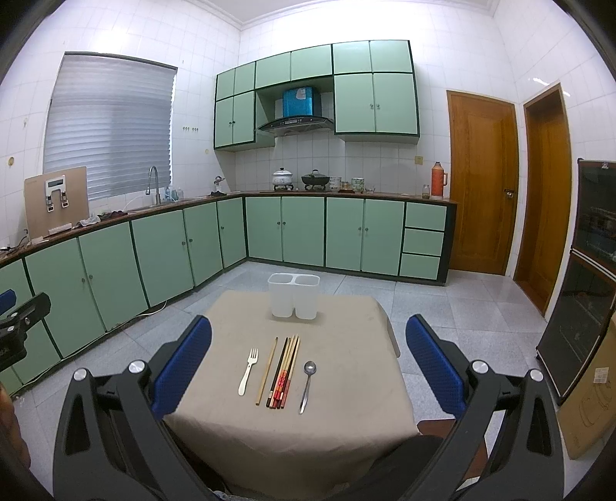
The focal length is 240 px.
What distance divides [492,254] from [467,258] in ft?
1.096

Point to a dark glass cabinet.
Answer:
(581,278)

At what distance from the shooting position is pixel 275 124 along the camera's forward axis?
2183mm

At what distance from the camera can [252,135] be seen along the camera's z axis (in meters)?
2.337

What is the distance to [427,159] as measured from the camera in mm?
2136

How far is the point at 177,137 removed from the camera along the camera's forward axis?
204.5 centimetres

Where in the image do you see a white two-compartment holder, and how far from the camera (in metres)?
[294,295], 0.693 metres

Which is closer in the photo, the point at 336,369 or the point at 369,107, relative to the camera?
the point at 336,369

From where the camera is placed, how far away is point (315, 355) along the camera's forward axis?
55.4 centimetres

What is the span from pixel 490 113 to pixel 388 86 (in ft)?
4.094

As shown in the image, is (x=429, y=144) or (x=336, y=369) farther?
(x=429, y=144)

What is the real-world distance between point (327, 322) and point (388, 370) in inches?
10.01

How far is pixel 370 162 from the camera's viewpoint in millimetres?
2387

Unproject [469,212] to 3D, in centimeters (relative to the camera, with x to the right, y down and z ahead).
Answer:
(172.8, -43.1, 210.4)

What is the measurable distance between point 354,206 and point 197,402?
6.365 ft

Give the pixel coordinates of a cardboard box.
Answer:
[593, 404]

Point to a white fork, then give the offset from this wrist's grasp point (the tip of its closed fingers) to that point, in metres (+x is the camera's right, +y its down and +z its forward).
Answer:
(247,370), offset (-0.146, 0.240, 0.362)

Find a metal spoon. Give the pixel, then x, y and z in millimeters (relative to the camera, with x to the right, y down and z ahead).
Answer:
[308, 383], at (-3, 288, 464)

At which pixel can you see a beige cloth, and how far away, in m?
(346, 385), 0.454 m

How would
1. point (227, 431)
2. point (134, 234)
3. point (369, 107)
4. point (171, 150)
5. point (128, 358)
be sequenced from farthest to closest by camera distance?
point (171, 150) → point (369, 107) → point (134, 234) → point (128, 358) → point (227, 431)

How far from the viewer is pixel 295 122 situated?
2.111 metres

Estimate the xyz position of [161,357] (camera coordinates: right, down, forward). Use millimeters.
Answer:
(-63, 44, 78)

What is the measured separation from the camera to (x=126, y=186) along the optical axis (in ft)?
5.300
